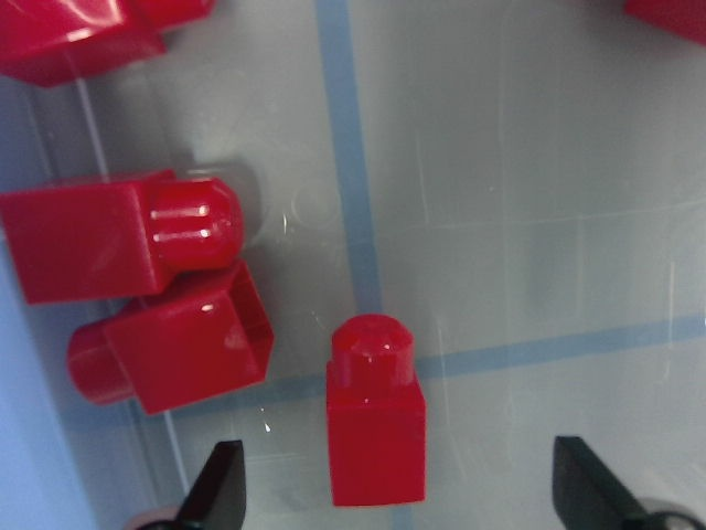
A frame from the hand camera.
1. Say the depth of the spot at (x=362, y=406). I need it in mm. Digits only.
152
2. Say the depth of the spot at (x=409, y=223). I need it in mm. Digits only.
176
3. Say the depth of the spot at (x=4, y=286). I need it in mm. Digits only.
135
